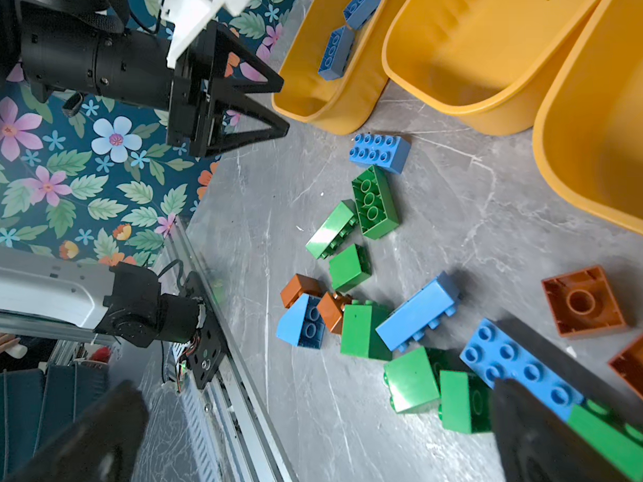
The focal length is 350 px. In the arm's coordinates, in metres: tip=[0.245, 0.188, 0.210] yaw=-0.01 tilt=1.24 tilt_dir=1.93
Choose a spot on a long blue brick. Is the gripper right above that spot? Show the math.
Long blue brick: at (383, 150)
Going straight down, the gripper lands at: (552, 427)
Error right in the image ≈ -0.066 m
Error up in the image ≈ 0.229 m
Image right, in the arm's axes = (cos(yaw), sin(yaw)) = (cos(-0.01), sin(-0.01)) = (1.000, -0.010)
Image up, in the arm's axes = (-sin(yaw), cos(yaw)) = (0.010, 1.000)
Move = error right · image right + error up · image up = -0.066 · (1.000, -0.010) + 0.229 · (0.010, 1.000) = (-0.064, 0.230) m
Target = tip + move = (0.245, 0.188) + (-0.064, 0.230) = (0.181, 0.418) m
Length of the move = √((-0.064)² + 0.230²) = 0.239 m
Lined up (within 0.02 m)? 0.239 ≥ 0.02, so no
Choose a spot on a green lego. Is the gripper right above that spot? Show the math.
Green lego: at (614, 439)
Going straight down, the gripper lands at: (552, 427)
Error right in the image ≈ 0.033 m
Error up in the image ≈ -0.008 m
Image right, in the arm's axes = (cos(yaw), sin(yaw)) = (cos(-0.01), sin(-0.01)) = (1.000, -0.010)
Image up, in the arm's axes = (-sin(yaw), cos(yaw)) = (0.010, 1.000)
Move = error right · image right + error up · image up = 0.033 · (1.000, -0.010) + (-0.008) · (0.010, 1.000) = (0.033, -0.008) m
Target = tip + move = (0.245, 0.188) + (0.033, -0.008) = (0.278, 0.180) m
Length of the move = √(0.033² + (-0.008)²) = 0.034 m
Lined up (within 0.02 m)? 0.034 ≥ 0.02, so no
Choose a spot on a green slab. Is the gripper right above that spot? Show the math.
Green slab: at (362, 343)
Going straight down, the gripper lands at: (552, 427)
Error right in the image ≈ -0.111 m
Error up in the image ≈ 0.059 m
Image right, in the arm's axes = (cos(yaw), sin(yaw)) = (cos(-0.01), sin(-0.01)) = (1.000, -0.010)
Image up, in the arm's axes = (-sin(yaw), cos(yaw)) = (0.010, 1.000)
Move = error right · image right + error up · image up = -0.111 · (1.000, -0.010) + 0.059 · (0.010, 1.000) = (-0.110, 0.060) m
Target = tip + move = (0.245, 0.188) + (-0.110, 0.060) = (0.135, 0.248) m
Length of the move = √((-0.110)² + 0.060²) = 0.125 m
Lined up (within 0.02 m)? 0.125 ≥ 0.02, so no
